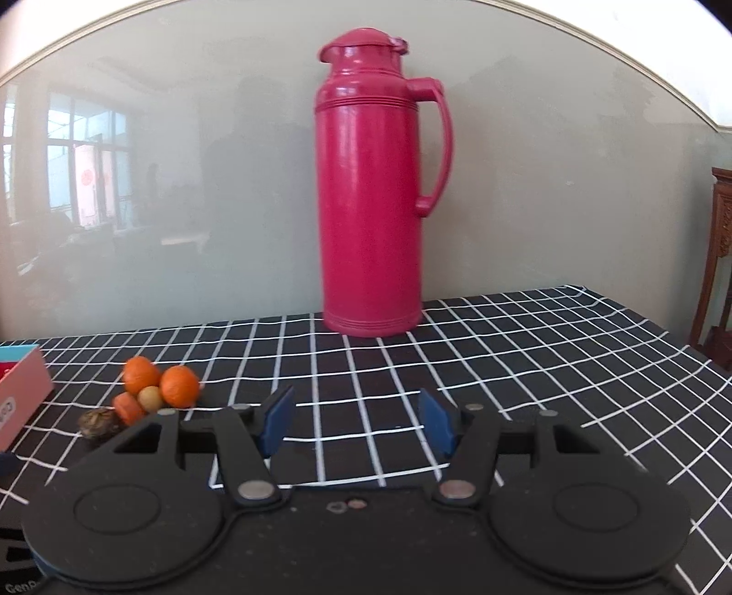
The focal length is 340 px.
In camera coordinates, pixel column 169, row 454 has a depth of 6 cm.
In camera coordinates, pixel column 423, row 475 has a depth of 21 cm.
In camera coordinates, pixel column 222, row 582 has a depth of 3 cm.
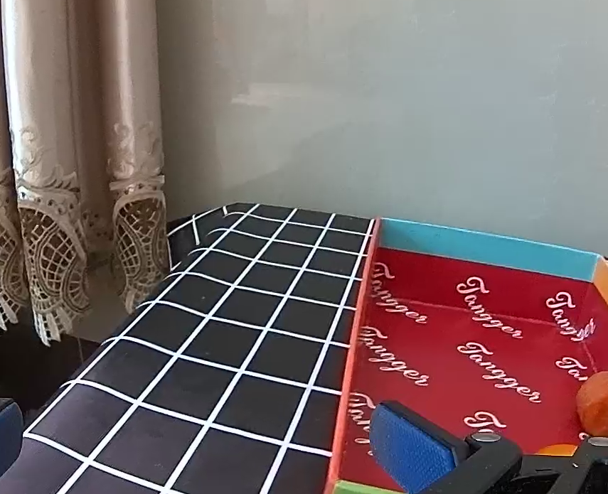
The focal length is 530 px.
In camera coordinates, pixel column 331, row 271 has a depth of 41 cm.
In camera coordinates, pixel column 601, row 183 has a depth of 51 cm.
In camera coordinates, pixel column 584, row 335 has a depth of 34 cm.
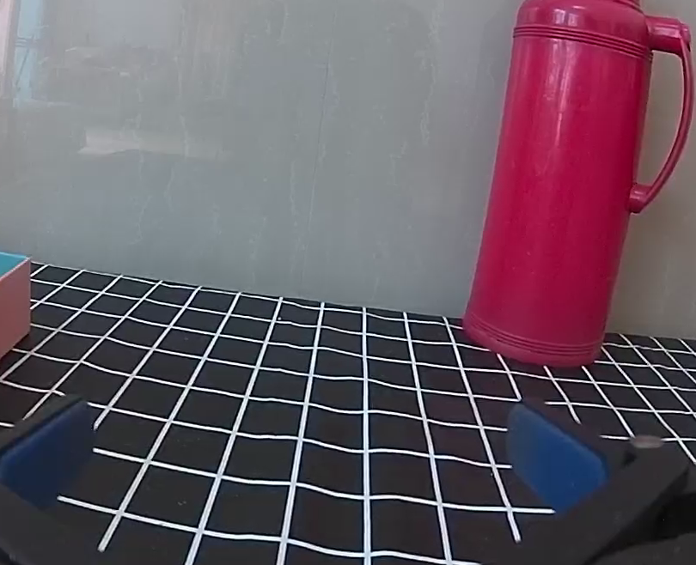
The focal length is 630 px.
In camera coordinates, pixel column 557, row 191 has a depth of 51 cm.
In camera coordinates, pixel column 407, row 385 has a depth of 46 cm.
In camera coordinates, pixel column 138, row 212 has a depth of 62 cm.
